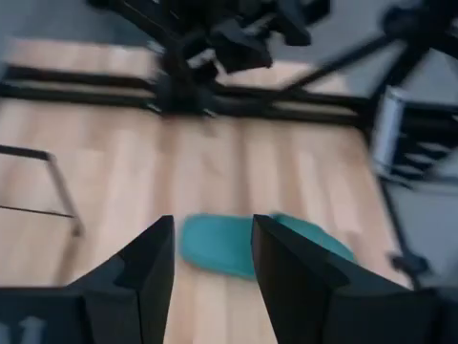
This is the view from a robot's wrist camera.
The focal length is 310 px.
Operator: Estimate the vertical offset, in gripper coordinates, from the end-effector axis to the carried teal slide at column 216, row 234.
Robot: down: 7.0 inches
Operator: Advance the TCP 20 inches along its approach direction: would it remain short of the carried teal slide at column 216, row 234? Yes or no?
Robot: no
